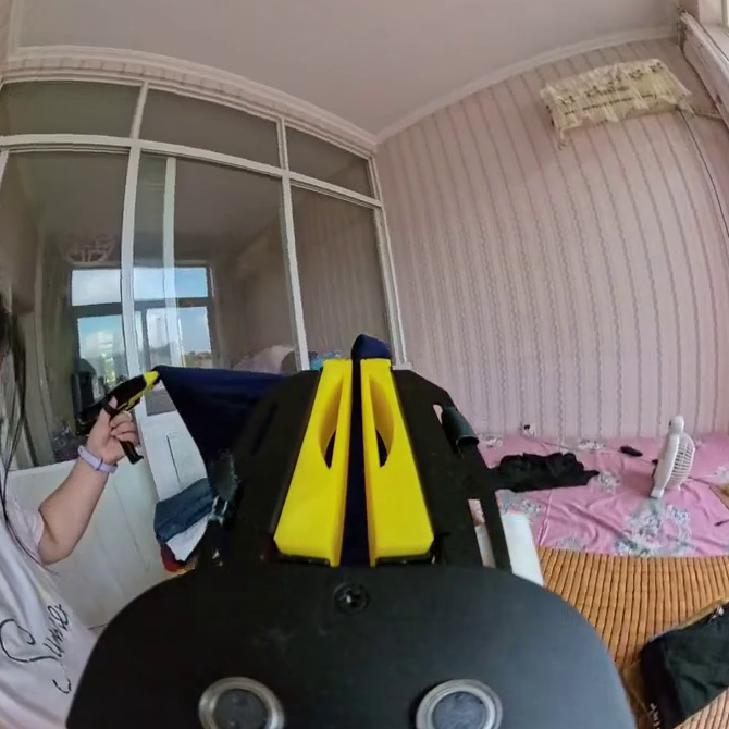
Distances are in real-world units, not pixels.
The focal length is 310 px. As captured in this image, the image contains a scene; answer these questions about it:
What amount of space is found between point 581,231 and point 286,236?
1.90 m

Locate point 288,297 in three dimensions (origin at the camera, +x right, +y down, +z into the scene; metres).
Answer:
(-0.484, -0.428, 1.892)

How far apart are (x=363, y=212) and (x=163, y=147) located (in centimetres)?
167.4

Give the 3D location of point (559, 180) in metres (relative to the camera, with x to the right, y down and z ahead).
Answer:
(1.294, -1.192, 1.552)

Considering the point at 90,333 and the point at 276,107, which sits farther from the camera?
the point at 276,107

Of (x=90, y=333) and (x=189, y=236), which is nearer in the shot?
(x=90, y=333)

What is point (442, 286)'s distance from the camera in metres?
2.27

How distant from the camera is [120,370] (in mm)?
1160

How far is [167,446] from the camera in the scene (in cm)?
123.8

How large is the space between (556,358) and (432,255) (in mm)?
1196

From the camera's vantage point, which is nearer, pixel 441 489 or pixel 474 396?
pixel 441 489

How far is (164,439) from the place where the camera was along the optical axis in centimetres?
124.1

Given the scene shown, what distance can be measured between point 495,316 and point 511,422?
0.77 meters

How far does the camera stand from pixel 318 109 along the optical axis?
1.84 meters

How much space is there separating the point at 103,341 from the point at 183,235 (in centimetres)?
69.6

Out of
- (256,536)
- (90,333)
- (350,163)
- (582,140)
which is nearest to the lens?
(256,536)

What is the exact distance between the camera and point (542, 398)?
6.213 ft

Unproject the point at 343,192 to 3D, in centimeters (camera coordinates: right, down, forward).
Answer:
(-15.9, -134.9, 217.1)

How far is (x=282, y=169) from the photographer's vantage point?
5.817ft

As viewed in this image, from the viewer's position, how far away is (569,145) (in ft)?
4.72

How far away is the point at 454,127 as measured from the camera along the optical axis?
6.360ft

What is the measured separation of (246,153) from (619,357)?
2.69 meters

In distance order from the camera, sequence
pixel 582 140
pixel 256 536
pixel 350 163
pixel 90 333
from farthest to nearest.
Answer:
pixel 350 163 → pixel 582 140 → pixel 90 333 → pixel 256 536
